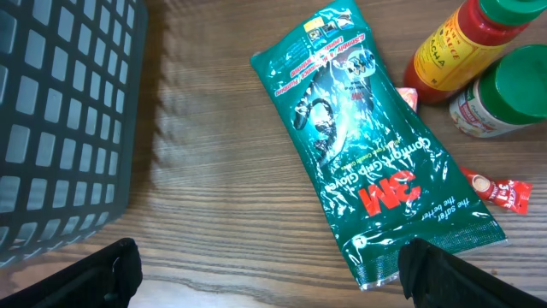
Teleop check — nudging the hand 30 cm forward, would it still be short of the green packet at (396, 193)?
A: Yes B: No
B
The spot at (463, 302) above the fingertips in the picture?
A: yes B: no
B
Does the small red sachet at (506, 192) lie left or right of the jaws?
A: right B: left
A
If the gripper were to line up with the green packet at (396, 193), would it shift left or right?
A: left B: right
B
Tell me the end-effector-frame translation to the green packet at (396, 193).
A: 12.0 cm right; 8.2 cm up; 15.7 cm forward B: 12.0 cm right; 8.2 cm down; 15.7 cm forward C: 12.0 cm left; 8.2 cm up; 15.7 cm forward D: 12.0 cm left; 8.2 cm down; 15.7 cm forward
B
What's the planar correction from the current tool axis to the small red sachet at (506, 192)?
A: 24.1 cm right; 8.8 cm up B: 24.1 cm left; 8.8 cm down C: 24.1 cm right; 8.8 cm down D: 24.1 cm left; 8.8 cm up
C
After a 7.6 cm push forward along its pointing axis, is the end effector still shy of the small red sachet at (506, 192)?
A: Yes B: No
A
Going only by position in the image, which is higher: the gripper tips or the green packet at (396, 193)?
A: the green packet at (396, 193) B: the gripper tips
A
